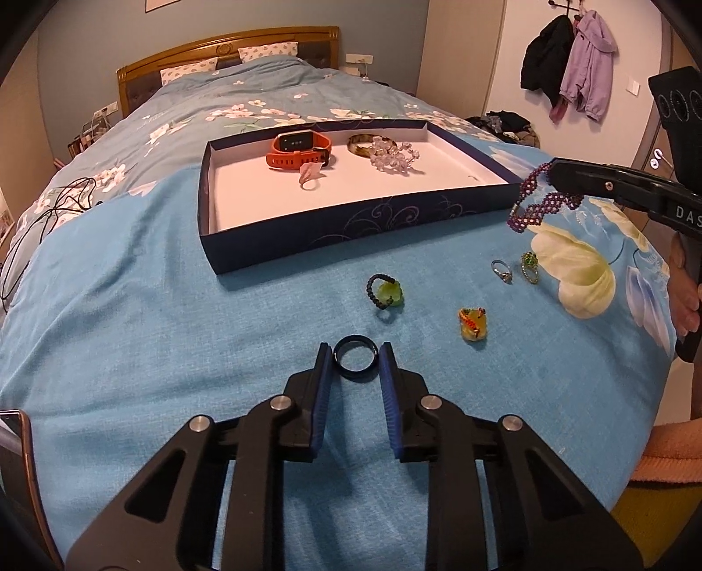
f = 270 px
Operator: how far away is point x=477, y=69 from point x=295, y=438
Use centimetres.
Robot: They're about 234.9 centimetres apart.
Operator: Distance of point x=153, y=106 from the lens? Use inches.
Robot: Looks like 37.0 inches.
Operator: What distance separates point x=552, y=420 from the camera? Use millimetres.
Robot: The camera is 106 millimetres from point x=552, y=420.
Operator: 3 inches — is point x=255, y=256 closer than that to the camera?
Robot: No
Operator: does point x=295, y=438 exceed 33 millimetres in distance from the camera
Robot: Yes
